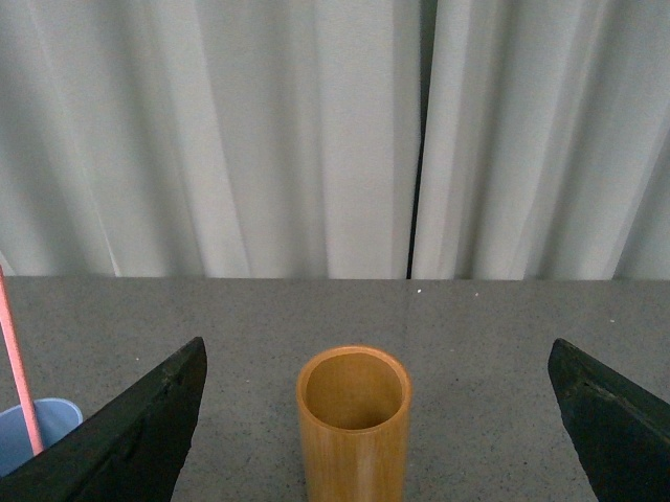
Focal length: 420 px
<question>I'm trying to figure out how much farther back the surface at <430, 101> is than the surface at <378, 469>. Any idea? A rough figure will do. Tell me briefly.</question>
<answer>It's 241 mm farther away.</answer>
<question>Camera-to-surface at <49, 177> range? A rough figure will do. Tell me briefly.</question>
<answer>About 626 mm from the camera.</answer>
<question>Give the depth of the surface at <61, 219> relative to the camera. A rough figure will do. Tell me briefly.</question>
<answer>Estimated at 664 mm.</answer>
<question>Length of the straight line joining the surface at <61, 219> and the surface at <226, 486>? A rough figure will do. Tell me briefly.</question>
<answer>It's about 529 mm.</answer>
<question>Please tell me the depth of the surface at <174, 241> as seen from the camera. A rough figure will do. Tell me briefly.</question>
<answer>Roughly 674 mm.</answer>
